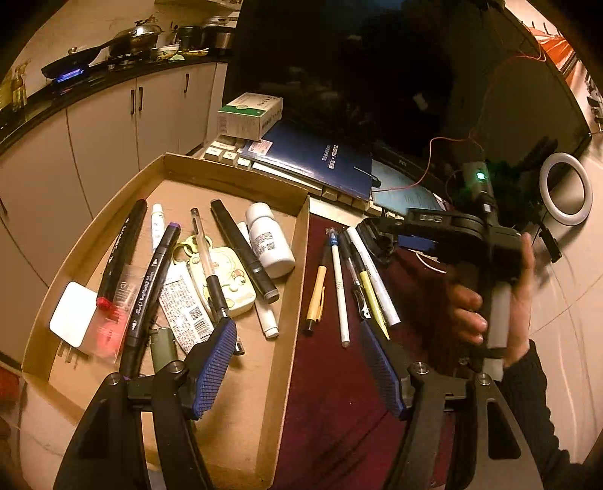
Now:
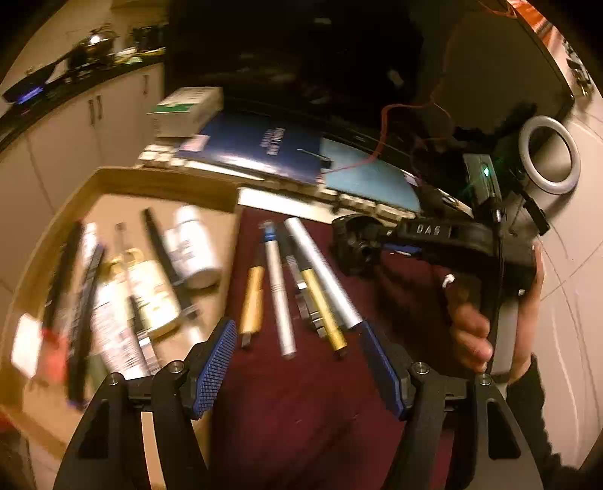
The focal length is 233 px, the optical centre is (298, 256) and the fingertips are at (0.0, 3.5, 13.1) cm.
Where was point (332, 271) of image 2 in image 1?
[379, 275]
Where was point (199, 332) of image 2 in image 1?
[272, 316]
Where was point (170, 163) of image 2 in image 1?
[236, 162]
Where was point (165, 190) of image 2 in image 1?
[232, 186]
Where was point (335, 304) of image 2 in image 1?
[382, 304]
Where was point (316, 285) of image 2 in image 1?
[369, 286]
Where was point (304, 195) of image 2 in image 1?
[355, 208]
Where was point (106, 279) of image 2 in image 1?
[175, 259]
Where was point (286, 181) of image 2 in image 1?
[342, 194]
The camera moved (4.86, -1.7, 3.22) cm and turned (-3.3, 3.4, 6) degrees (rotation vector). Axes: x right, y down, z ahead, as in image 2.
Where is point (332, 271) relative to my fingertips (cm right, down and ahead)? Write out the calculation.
In image 1: (379, 275)
Lens distortion: too large to triangulate
Depth ≈ 25.8 cm
Right of the camera = (x - centre x) * depth / focal length = (332 - 298) * 25.8 / 233 = 3.8 cm
Down from the camera = (y - centre y) * depth / focal length = (271 - 256) * 25.8 / 233 = 1.7 cm
From the fingertips = (right, down, depth) - fingertips = (3.8, 1.7, 25.8) - (0.0, 3.5, 13.1) = (3.8, -1.8, 12.7) cm
Would closing now pinch that exact spot? no
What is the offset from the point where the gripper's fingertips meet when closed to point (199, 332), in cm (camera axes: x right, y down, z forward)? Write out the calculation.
In image 1: (272, 316)
Lens distortion: too large to triangulate
Depth ≈ 16.3 cm
Right of the camera ≈ -7.7 cm
Down from the camera ≈ 5.9 cm
From the fingertips = (right, down, depth) - fingertips = (-7.7, 5.9, 16.3) - (0.0, 3.5, 13.1) = (-7.7, 2.4, 3.2) cm
Would closing now pinch that exact spot? no
